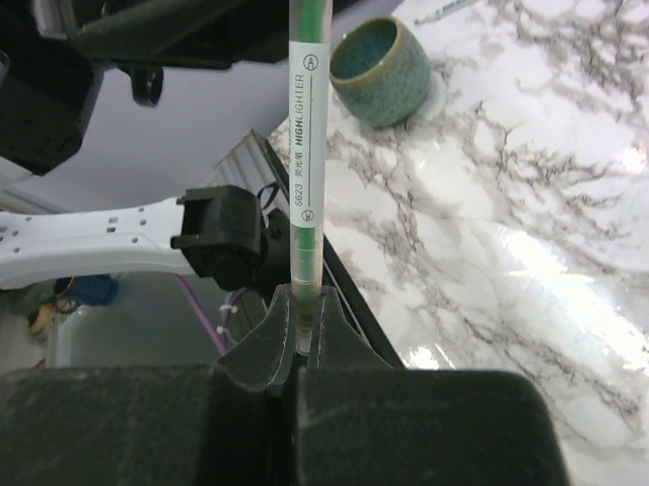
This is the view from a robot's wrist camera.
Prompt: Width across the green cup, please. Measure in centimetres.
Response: 10.2

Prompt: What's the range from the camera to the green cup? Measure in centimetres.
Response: 40.0

